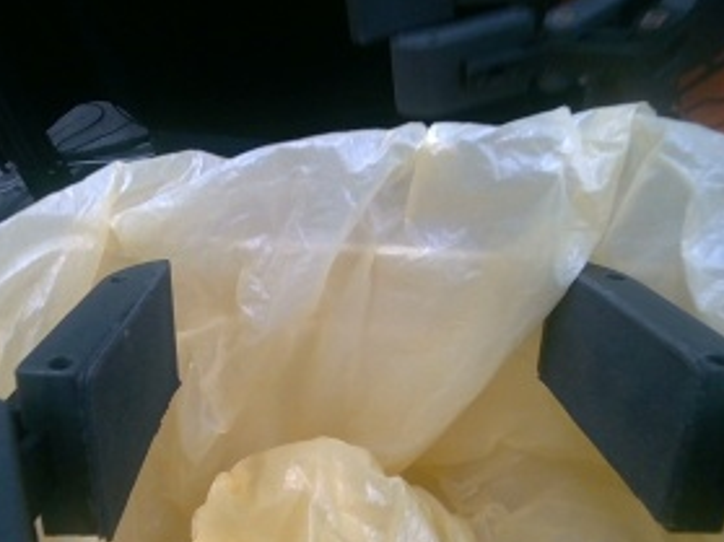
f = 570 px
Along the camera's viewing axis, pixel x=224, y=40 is 1249 mm out.
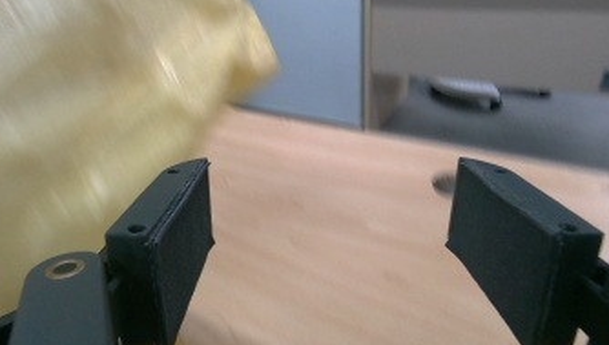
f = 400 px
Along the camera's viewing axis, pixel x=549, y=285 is 71 mm out.
